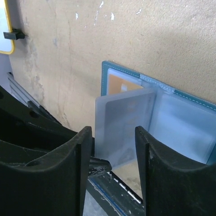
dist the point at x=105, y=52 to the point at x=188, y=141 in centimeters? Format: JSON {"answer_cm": 13.9}
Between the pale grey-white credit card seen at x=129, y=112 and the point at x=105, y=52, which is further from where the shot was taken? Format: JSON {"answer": "point at x=105, y=52"}
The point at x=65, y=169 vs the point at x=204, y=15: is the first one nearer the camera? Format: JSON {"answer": true}
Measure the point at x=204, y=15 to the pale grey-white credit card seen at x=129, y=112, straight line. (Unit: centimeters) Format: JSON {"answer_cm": 9.4}
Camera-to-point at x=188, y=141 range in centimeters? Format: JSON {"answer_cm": 15.5}
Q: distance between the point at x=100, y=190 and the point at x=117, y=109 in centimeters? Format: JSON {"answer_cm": 24.4}
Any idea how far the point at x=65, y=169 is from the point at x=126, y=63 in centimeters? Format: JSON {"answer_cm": 15.3}
